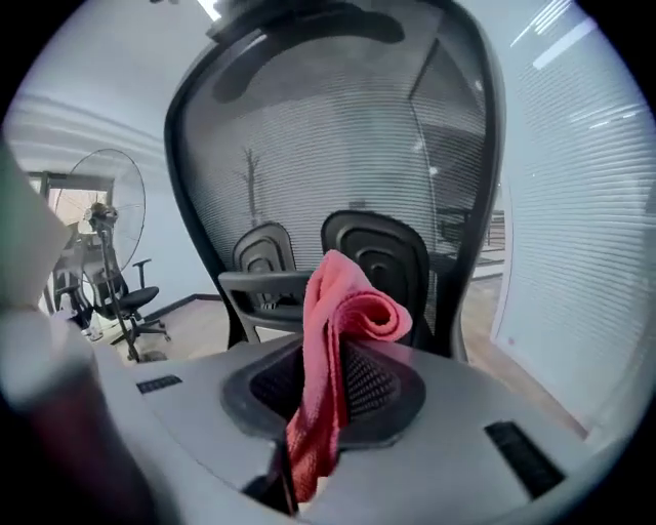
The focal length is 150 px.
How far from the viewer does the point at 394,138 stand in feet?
0.393

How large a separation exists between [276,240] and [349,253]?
10.0cm

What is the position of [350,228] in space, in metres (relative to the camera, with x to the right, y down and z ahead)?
(0.025, -0.035, 0.173)

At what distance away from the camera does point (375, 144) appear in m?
0.127

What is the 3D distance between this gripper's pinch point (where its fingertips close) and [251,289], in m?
0.063

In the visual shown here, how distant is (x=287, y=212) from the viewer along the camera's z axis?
0.184m

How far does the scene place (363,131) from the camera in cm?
12.3

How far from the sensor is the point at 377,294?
0.317 ft

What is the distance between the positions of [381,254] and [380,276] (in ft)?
0.092

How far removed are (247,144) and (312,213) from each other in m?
0.119

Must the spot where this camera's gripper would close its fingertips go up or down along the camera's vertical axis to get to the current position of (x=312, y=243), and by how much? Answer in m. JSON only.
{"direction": "up", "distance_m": 0.073}

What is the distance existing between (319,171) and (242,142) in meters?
0.106

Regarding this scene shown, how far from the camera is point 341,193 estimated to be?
16.0 centimetres

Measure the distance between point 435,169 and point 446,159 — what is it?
0.053ft

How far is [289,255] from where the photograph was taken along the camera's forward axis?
0.207 metres

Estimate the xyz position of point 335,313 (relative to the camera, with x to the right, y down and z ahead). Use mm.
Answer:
(4, 31, 86)

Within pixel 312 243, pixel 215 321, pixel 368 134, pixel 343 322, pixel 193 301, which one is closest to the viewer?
pixel 343 322

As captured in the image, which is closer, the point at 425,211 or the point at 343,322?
the point at 343,322

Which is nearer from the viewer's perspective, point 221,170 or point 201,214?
point 221,170

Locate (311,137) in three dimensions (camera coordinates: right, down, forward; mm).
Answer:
(-18, -127, 136)

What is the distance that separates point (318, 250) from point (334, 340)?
0.127 meters

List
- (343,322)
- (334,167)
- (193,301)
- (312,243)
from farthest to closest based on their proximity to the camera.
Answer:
1. (193,301)
2. (312,243)
3. (334,167)
4. (343,322)

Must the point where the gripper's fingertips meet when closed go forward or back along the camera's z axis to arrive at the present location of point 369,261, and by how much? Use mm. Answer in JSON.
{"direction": "forward", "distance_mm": 75}

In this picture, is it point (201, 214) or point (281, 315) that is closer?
point (281, 315)

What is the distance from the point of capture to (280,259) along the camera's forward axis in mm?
213

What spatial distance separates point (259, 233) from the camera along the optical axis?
0.206 m

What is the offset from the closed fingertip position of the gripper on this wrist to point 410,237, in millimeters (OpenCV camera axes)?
(98, -77, 52)
